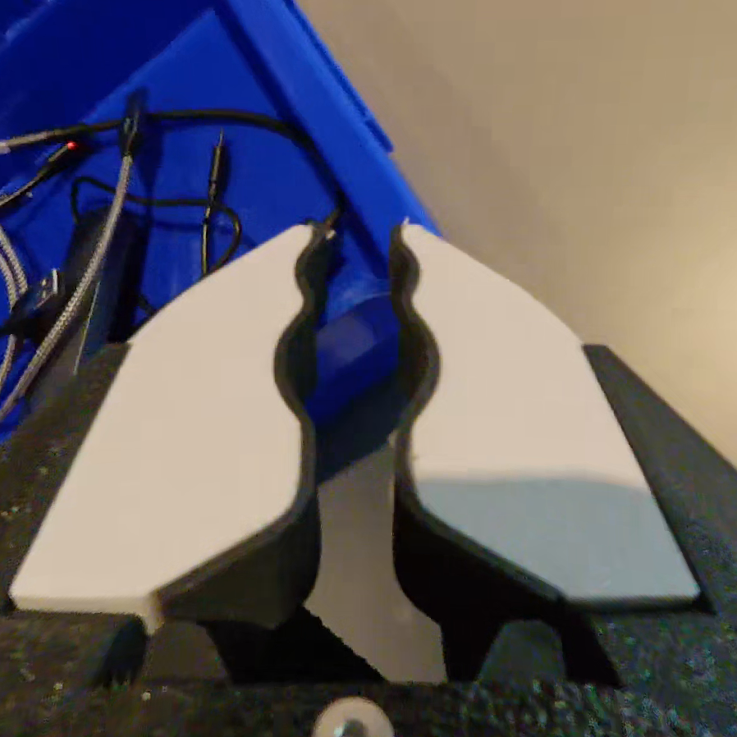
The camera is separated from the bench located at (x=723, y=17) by 20.0 centimetres.
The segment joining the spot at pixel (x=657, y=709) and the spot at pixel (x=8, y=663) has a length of 5.6 centimetres.
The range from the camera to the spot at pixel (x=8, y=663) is 6.1 centimetres.
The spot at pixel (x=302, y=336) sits 10.2 centimetres from the camera.
